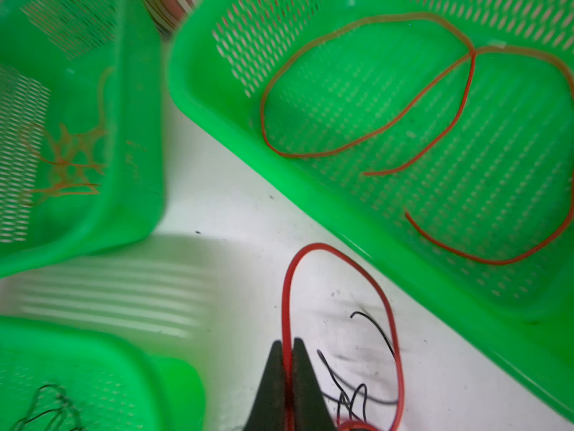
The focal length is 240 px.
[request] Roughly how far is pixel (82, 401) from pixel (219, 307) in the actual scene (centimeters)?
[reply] About 16.6 cm
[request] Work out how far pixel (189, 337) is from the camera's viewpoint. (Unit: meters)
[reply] About 0.234 m
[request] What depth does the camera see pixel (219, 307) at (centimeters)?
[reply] About 23.5 cm
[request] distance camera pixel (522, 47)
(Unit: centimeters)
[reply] About 21.2 cm
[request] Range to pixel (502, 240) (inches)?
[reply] About 7.4 in
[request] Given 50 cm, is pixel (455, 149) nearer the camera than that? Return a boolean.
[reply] True
